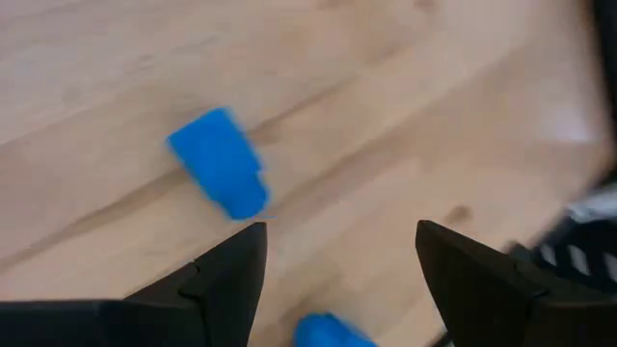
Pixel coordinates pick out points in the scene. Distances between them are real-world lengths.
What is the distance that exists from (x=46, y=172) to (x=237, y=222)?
98 mm

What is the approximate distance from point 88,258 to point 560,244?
1.436 feet

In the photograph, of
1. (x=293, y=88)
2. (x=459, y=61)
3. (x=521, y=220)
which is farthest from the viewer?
(x=521, y=220)

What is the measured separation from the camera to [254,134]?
7.59 inches

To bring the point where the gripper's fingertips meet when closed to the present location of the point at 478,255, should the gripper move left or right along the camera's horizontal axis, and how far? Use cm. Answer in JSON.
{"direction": "right", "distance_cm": 3.0}

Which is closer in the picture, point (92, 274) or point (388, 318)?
point (92, 274)

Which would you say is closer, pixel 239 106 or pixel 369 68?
pixel 239 106

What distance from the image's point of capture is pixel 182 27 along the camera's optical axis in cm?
17.2

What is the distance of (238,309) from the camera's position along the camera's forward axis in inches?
3.06

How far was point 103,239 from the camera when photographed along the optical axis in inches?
6.39

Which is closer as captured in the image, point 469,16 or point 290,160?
point 290,160

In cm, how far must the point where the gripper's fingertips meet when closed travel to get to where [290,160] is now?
10.1

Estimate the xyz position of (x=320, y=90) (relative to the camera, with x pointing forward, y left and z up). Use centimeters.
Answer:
(21.0, -0.6, 5.8)

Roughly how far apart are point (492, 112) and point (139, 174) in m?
0.29

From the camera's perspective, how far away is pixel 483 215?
0.942ft

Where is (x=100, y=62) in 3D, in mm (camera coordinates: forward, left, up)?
(157, 107, 58)

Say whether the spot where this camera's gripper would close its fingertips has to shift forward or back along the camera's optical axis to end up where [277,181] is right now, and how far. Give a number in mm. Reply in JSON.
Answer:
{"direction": "forward", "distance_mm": 91}

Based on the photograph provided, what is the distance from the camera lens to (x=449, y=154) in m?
0.27

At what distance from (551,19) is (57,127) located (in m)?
0.42

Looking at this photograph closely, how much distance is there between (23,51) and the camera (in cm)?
14.4

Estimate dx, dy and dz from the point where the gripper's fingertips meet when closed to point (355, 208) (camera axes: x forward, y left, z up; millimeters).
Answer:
(118, -22, -4)

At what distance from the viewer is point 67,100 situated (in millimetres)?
152

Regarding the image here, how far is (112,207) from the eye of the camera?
0.16m

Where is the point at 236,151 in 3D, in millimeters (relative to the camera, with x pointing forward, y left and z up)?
(159, 38, 13)

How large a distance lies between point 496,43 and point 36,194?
0.35 meters

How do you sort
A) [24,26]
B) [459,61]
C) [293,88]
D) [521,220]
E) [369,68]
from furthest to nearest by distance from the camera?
[521,220], [459,61], [369,68], [293,88], [24,26]
